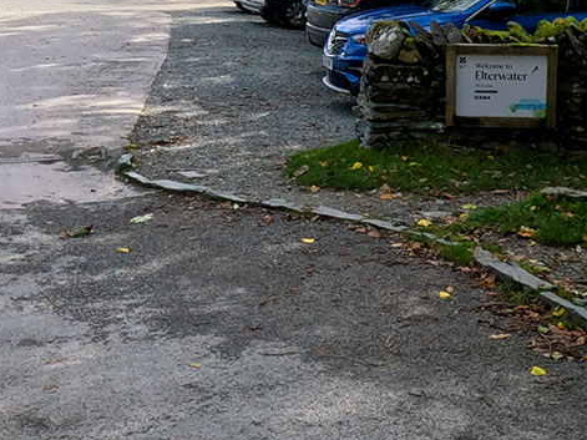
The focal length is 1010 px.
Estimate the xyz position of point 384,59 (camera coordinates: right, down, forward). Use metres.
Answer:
(0.85, -1.51, 9.43)

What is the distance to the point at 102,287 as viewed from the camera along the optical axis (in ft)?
21.3

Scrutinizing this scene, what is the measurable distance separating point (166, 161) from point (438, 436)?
19.7 ft

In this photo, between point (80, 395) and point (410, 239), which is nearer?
point (80, 395)

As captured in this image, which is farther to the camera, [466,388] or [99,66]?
[99,66]

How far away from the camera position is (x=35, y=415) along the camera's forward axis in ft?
15.4

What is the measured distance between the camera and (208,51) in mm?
17893

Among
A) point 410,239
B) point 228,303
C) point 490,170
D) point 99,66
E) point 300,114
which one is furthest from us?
point 99,66

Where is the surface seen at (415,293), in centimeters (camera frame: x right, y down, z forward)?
(76, 45, 636)

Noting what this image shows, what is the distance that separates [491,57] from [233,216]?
2.94 metres

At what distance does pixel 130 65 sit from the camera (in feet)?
53.7

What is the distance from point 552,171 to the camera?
29.7ft

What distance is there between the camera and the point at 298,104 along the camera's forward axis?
12957 mm

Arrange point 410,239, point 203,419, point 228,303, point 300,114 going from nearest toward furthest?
point 203,419 < point 228,303 < point 410,239 < point 300,114

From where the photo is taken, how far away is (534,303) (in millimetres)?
6120

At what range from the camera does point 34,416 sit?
15.4 ft

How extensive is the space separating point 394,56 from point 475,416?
17.4 feet

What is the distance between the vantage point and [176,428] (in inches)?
180

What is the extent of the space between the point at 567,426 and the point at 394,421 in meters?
0.77

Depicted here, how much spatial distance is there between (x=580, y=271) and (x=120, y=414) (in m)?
3.34

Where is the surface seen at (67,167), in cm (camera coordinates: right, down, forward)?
(-218, -51, 978)

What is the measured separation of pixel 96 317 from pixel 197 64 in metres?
10.9

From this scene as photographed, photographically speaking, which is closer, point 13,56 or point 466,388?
point 466,388
